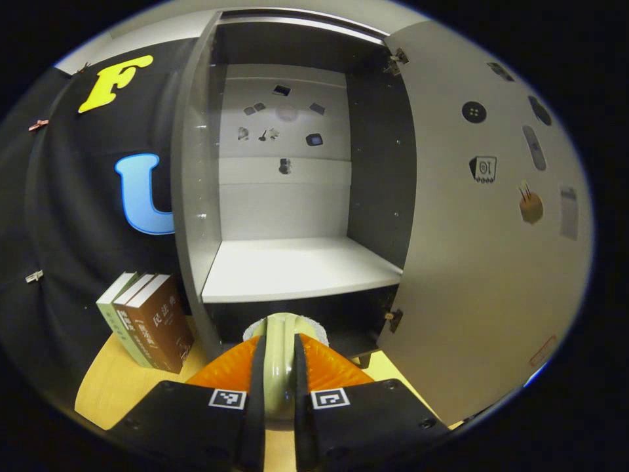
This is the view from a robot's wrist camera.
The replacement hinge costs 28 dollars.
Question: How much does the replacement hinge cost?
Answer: 28 dollars

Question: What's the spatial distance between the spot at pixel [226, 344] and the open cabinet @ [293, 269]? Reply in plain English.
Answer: Close to 247 mm.

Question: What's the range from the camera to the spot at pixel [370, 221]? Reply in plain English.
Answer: Looks like 504 mm.

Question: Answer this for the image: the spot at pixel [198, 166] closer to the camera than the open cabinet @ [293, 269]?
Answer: yes

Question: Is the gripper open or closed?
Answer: Closed around a pale green object

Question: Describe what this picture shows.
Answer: A fisheye view shows a gripper with orange fingers in front of an open, mostly empty cabinet, with books on the left and letter shapes on a black cloth.

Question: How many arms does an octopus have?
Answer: An octopus has eight arms.

